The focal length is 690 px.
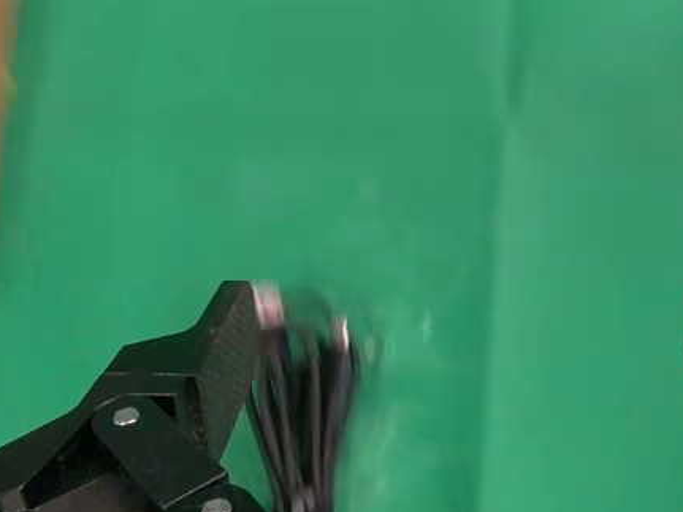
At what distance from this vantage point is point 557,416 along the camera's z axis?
302mm

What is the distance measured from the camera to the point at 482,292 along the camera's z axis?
0.31m

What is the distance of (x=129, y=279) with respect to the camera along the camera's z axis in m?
0.33

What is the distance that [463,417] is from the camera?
1.008ft

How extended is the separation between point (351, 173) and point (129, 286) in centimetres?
11.4

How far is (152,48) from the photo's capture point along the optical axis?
0.34m

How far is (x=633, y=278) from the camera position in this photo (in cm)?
30.5

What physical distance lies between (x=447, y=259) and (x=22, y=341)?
19.8 cm

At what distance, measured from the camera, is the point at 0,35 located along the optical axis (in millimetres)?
349

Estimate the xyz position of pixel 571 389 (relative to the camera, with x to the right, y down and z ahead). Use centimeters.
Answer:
(10.5, 6.1, 30.3)

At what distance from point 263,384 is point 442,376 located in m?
0.08

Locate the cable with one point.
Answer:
[293, 414]

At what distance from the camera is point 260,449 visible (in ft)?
1.04

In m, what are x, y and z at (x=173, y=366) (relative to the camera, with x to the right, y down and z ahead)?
(-0.029, 0.020, 0.126)

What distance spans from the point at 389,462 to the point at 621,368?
11.4cm
